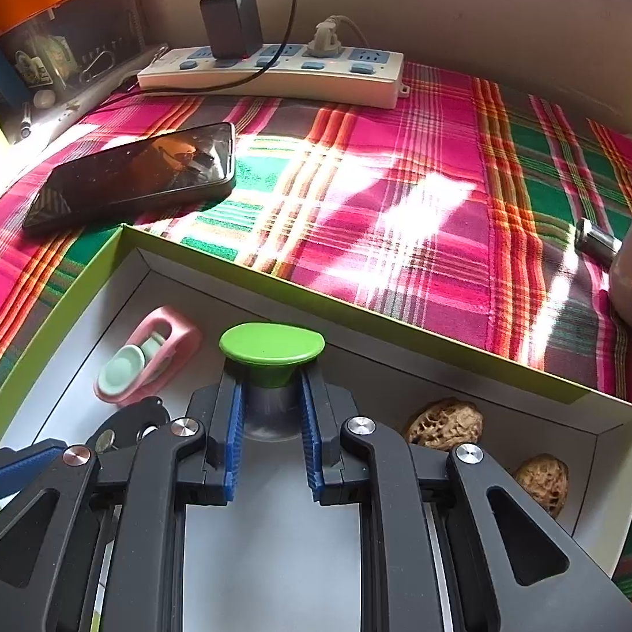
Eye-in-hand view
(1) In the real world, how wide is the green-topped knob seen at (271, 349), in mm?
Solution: Approx. 26 millimeters.
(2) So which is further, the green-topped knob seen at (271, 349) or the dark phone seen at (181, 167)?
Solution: The dark phone.
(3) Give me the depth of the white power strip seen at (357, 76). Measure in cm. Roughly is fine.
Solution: Approx. 24 centimeters.
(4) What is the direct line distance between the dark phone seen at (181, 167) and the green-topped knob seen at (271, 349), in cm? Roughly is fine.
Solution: Approx. 15 centimeters.
